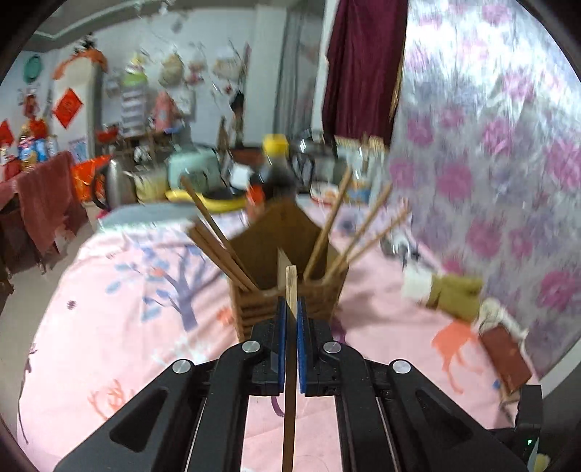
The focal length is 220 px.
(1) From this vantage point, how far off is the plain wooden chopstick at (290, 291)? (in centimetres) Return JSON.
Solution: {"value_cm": 13.1}
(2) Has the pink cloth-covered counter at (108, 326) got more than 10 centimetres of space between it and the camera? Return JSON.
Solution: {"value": true}
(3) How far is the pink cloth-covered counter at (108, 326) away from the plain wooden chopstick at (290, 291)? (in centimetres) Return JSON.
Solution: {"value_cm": 35.1}
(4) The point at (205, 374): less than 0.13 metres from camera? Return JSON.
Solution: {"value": true}
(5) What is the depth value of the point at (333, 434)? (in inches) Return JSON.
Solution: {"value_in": 7.7}
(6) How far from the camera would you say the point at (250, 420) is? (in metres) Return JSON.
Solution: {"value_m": 0.204}
